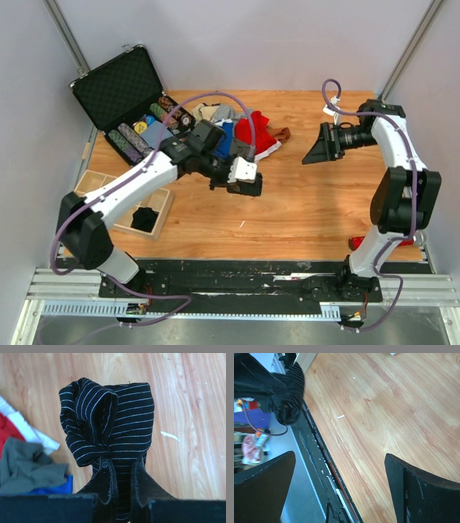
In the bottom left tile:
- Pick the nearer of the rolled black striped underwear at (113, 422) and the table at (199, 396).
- The rolled black striped underwear
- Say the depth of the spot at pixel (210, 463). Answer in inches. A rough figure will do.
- 11 in
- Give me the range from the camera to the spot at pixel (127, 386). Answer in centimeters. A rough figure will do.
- 13 cm
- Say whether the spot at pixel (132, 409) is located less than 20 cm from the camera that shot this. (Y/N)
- Y
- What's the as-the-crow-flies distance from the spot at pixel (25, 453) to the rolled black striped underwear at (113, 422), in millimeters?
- 242 mm
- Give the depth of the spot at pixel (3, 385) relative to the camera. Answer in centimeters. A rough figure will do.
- 38 cm
